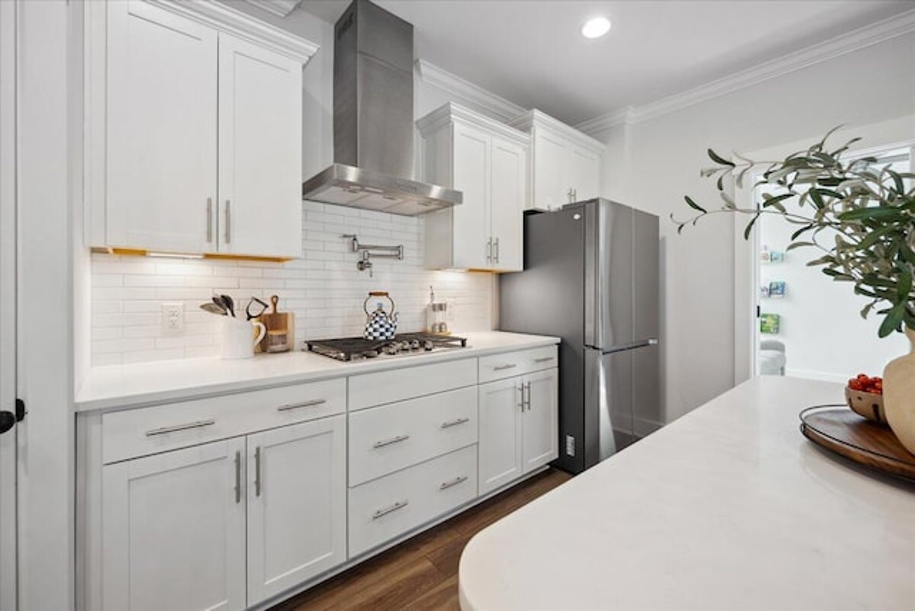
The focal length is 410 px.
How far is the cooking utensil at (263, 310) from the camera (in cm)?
210.7
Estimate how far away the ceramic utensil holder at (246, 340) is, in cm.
190.7
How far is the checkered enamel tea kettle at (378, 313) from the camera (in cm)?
234.6
